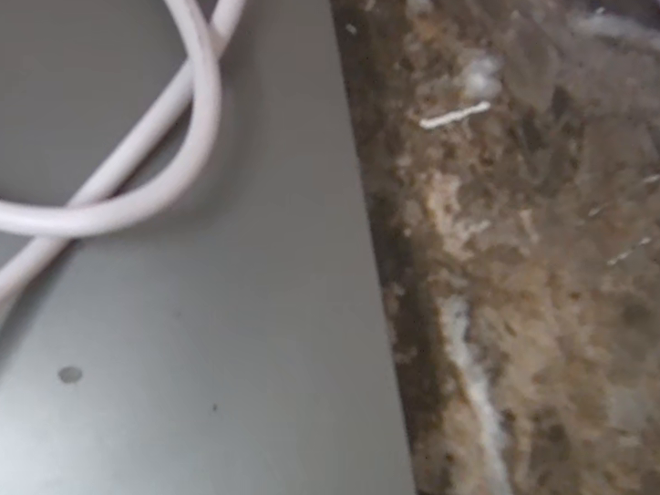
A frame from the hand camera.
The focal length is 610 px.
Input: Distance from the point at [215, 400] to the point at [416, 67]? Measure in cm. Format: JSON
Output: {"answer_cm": 7.1}
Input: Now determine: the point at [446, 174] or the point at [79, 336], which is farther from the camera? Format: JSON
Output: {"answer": "point at [446, 174]"}
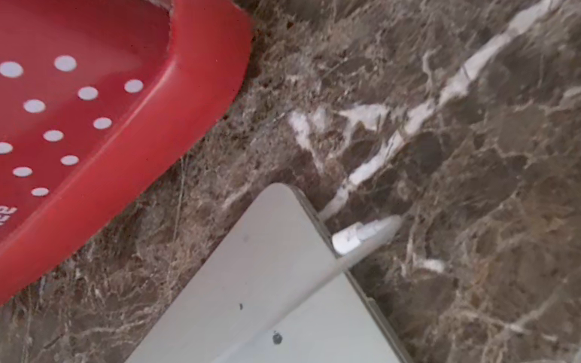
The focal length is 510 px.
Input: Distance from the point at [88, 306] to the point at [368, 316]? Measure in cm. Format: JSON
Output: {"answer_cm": 18.2}
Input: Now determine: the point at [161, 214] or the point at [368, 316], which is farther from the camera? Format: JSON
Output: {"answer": "point at [161, 214]"}
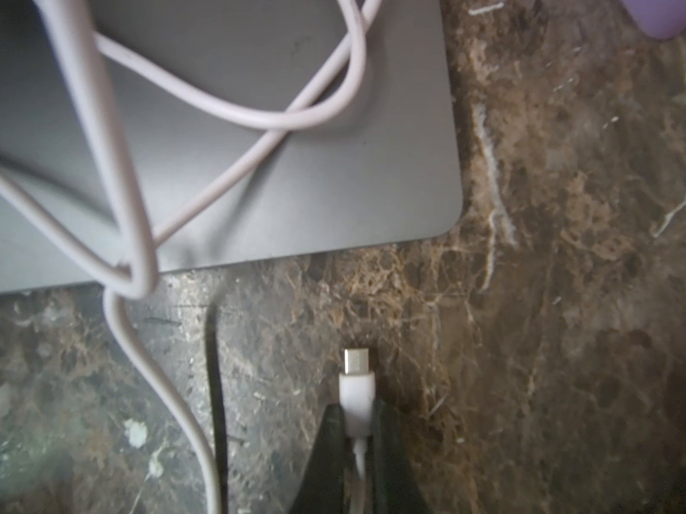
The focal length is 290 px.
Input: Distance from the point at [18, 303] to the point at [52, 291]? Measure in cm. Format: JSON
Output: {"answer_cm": 1.3}
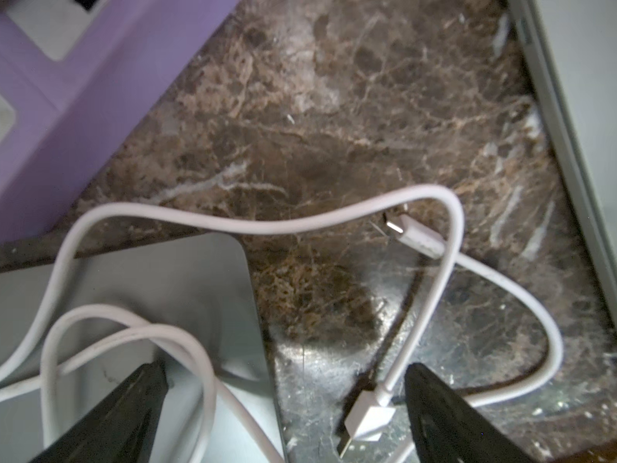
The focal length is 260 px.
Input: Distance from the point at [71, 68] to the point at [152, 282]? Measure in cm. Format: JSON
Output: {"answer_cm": 6.3}
